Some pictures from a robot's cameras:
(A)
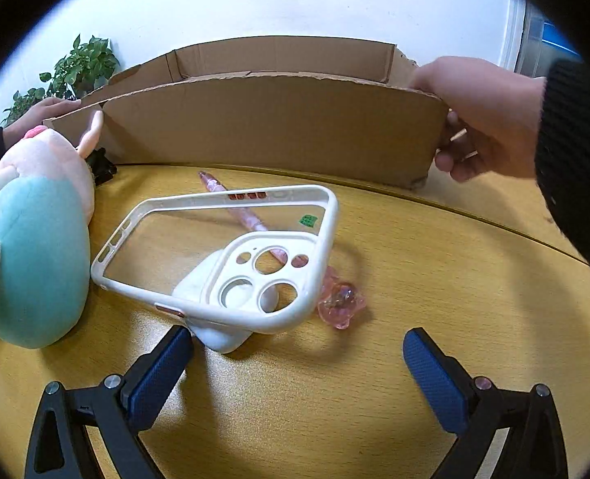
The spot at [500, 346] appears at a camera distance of 4 inches.
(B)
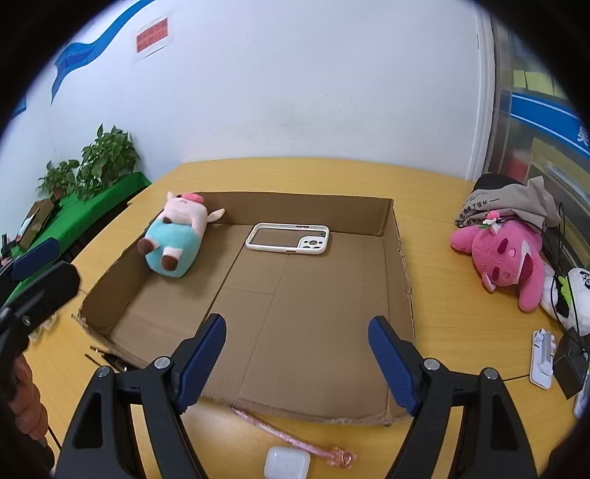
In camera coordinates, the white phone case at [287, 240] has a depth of 17 inches.
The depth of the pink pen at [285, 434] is 7 inches.
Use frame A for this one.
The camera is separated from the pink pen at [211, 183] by 7 inches.
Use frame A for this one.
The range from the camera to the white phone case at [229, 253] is 5 inches.
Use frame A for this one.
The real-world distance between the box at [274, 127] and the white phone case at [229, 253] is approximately 4 inches.
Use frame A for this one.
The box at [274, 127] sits 6 inches from the camera.
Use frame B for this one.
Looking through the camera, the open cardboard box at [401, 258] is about 11 inches away.
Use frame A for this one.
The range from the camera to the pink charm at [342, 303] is 5 inches.
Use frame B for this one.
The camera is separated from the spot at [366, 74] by 23 inches.
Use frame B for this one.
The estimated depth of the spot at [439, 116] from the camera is 24 inches.
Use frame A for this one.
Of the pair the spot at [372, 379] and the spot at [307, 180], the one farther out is the spot at [307, 180].
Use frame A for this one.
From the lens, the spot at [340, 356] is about 4 inches away.
